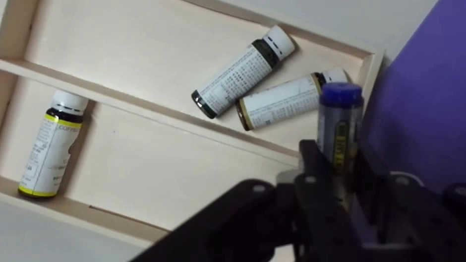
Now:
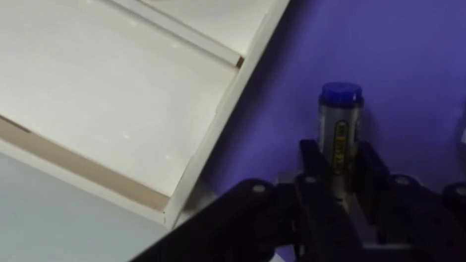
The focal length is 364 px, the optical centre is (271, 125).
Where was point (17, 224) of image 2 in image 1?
out of view
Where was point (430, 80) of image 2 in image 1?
out of view
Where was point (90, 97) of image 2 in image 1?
hidden
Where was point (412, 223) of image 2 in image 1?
on the gripper
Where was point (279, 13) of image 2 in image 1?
hidden
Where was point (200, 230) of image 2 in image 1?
on the gripper
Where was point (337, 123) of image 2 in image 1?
moved
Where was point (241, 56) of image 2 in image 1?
hidden
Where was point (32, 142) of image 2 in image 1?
hidden
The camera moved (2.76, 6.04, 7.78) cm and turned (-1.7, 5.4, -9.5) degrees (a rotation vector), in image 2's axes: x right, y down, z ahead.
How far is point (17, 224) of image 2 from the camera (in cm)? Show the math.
In image 1: out of view, so can't triangulate
Depth ≈ 19.9 cm
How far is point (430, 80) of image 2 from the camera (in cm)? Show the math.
In image 1: out of view, so can't triangulate
Depth ≈ 20.7 cm
